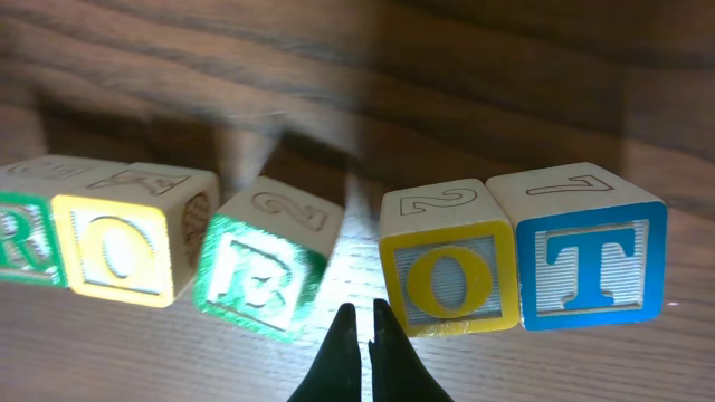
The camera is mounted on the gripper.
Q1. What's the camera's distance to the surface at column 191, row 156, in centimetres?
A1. 11.3

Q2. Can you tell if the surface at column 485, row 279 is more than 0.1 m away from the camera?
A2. no

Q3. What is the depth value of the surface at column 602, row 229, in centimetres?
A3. 7.6

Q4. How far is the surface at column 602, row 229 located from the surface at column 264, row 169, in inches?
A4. 3.5

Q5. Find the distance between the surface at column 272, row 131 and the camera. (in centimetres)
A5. 10.7

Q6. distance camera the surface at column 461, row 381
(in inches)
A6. 5.2

